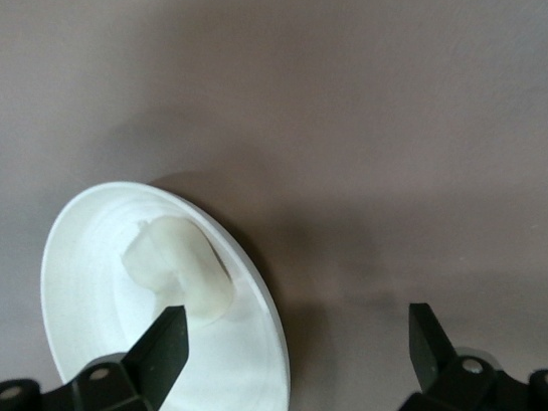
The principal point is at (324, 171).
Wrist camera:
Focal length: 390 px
- In the camera frame (x right, y down, z forward), what are the coordinates of the bun if the origin is placed at the point where the gripper's fingertips meet? Use inches.
= (-2.5, -0.2, 1.6)
